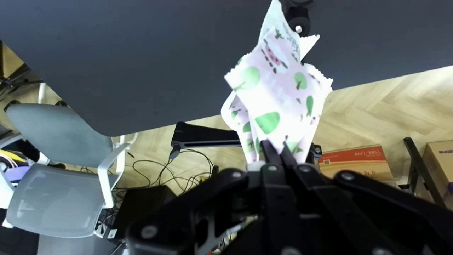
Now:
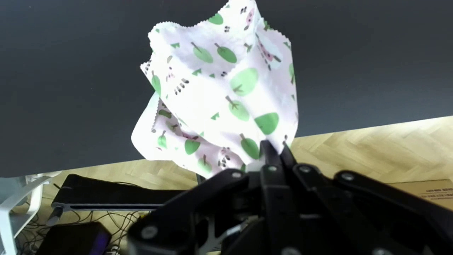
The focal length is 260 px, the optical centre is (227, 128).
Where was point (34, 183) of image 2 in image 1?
[118, 149]
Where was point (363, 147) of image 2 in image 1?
[427, 102]
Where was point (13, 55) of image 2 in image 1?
[126, 32]
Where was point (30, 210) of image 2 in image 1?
[117, 171]
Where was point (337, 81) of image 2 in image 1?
[405, 25]
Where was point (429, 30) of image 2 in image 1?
out of view
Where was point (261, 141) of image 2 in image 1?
moved
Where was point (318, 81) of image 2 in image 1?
[386, 26]
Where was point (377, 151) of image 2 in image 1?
[443, 105]
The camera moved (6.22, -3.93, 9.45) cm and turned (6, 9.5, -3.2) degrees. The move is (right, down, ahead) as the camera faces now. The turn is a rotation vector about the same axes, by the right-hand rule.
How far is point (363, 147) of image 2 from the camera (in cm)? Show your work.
Match in image 1: (427, 102)
Lens distortion: small
Without the rotation = (427, 102) rotated by (-6, -9.5, 3.2) degrees = (366, 140)
Parallax in y = 140 − 147 = -7 px, too small to triangulate
Depth ≈ 154.9 cm
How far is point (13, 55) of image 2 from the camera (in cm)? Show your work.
Match in image 1: (126, 32)
Lens distortion: small
Without the rotation = (126, 32) rotated by (-6, -9.5, 3.2) degrees = (82, 49)
Parallax in x = 82 − 13 = 69 px
Pixels from centre = 82 − 227 = -145 px
Depth = (focal length × move right − pixels from centre × move ahead) ÷ parallax = (260 × 6.22 − (-145) × 9.45) ÷ 69 = (1617.2 − (-1370.25)) ÷ 69 = 2987.45 ÷ 69 = 43.3 cm
